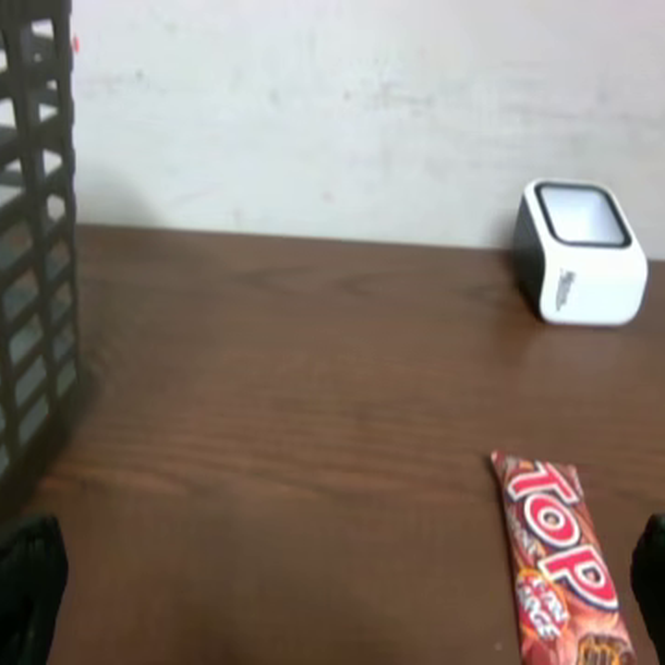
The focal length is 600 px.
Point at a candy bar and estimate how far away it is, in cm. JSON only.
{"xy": [573, 634], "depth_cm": 25.0}
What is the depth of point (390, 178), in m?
0.591
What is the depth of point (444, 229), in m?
0.620
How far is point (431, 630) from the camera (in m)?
0.263
